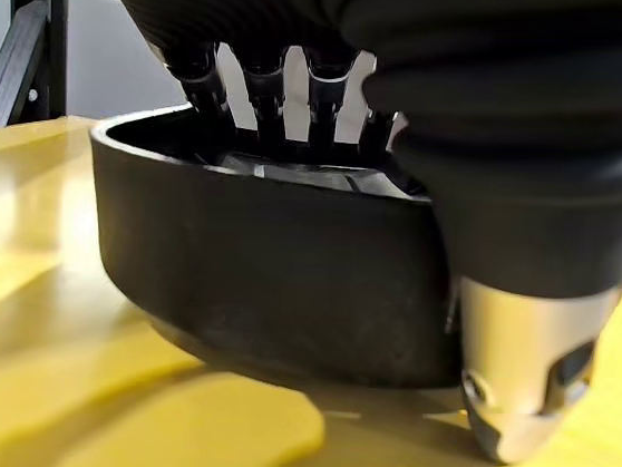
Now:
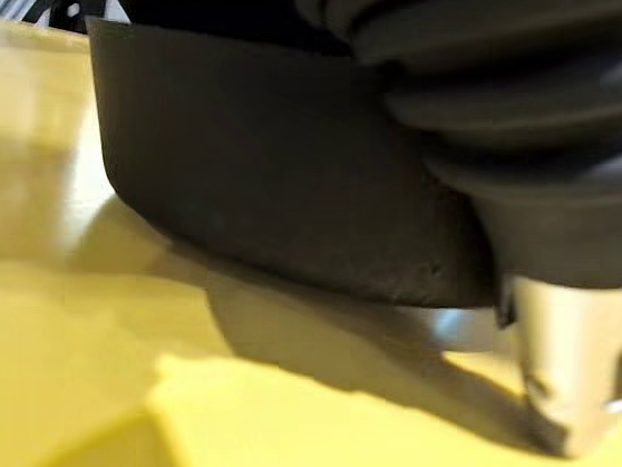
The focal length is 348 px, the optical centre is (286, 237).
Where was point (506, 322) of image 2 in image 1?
on the gripper
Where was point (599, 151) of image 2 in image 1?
on the gripper
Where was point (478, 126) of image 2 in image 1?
on the gripper
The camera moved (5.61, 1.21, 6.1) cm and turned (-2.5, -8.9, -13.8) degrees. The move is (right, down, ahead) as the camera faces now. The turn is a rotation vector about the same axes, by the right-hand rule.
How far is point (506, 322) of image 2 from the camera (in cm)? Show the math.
In image 1: it moves with the camera, so can't triangulate
Depth by eye ≈ 7.8 cm
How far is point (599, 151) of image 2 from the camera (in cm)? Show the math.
In image 1: it moves with the camera, so can't triangulate
Depth by eye ≈ 5.0 cm
